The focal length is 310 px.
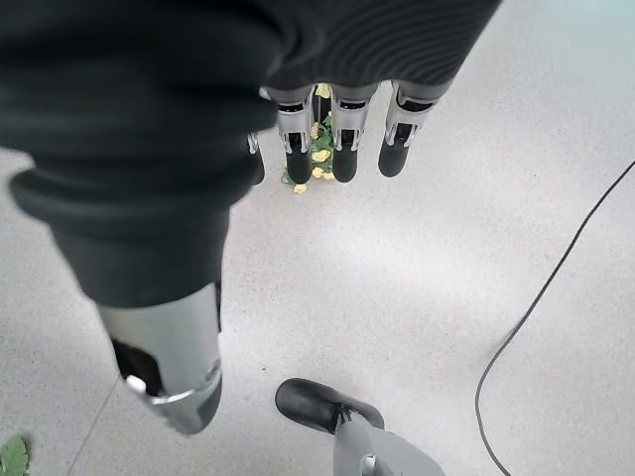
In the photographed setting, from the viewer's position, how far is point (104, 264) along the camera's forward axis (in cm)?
6.9

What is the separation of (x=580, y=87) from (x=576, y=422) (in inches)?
31.03

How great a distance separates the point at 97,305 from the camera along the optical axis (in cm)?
7.6

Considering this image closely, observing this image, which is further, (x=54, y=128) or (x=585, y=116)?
(x=585, y=116)

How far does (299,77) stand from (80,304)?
657mm

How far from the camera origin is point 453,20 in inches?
3.63

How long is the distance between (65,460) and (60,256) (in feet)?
1.187

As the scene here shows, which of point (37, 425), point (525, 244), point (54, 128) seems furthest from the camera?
point (525, 244)

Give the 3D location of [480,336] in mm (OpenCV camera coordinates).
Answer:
(332, 155, 584)

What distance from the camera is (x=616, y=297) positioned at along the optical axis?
608mm

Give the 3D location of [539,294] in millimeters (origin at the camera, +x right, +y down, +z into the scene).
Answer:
(461, 79, 610)

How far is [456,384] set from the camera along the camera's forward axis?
55.9cm

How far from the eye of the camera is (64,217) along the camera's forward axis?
62 millimetres

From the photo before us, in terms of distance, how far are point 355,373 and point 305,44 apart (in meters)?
0.567

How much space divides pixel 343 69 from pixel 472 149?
29.75 inches

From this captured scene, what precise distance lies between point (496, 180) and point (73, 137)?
31.42 inches

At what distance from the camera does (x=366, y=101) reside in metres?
0.157

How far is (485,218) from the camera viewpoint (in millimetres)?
659

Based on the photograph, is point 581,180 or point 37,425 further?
point 581,180

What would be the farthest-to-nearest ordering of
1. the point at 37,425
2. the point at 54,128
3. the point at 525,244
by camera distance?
the point at 525,244
the point at 37,425
the point at 54,128

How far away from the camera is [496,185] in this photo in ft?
2.242

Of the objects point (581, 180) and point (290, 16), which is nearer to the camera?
point (290, 16)

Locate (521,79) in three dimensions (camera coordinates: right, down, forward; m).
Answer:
(0.550, -0.438, 0.783)
